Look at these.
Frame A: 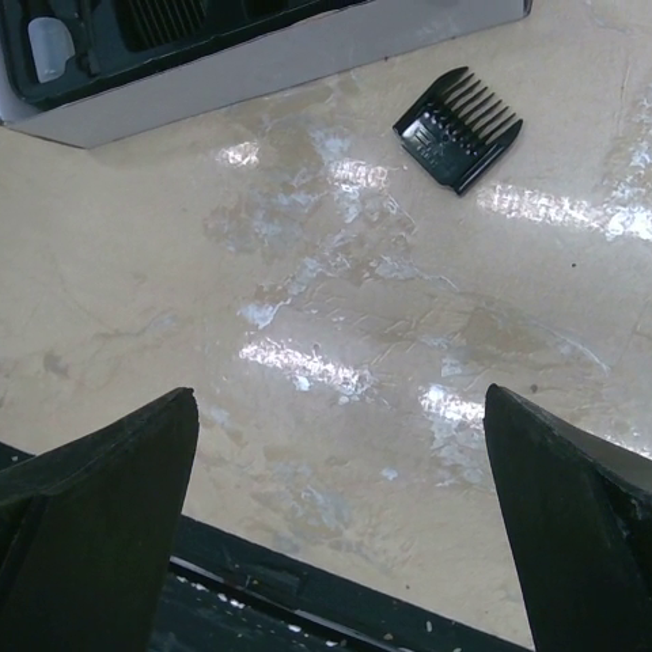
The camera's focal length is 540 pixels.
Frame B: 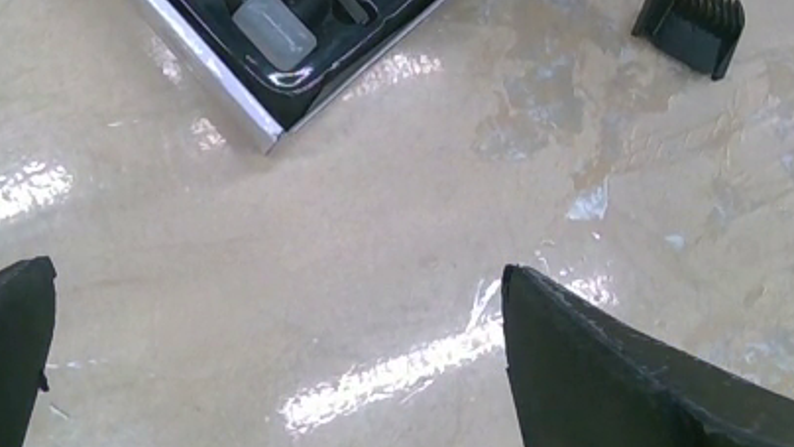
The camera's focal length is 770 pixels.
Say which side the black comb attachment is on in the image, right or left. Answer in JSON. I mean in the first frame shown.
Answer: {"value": "right"}
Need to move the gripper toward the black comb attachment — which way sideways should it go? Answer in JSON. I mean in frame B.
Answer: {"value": "right"}
